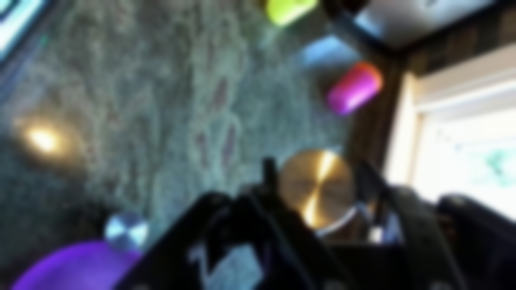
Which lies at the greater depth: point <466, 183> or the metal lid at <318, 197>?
Point <466, 183>
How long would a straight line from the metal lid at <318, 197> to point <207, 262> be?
6.7cm
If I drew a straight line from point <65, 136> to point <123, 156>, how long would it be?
7.6cm
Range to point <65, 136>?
40.4cm
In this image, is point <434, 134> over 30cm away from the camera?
Yes
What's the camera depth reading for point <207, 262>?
10.8cm
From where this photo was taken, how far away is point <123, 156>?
43.4cm
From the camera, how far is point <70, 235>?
39.1cm
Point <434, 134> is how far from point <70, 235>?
66.8cm
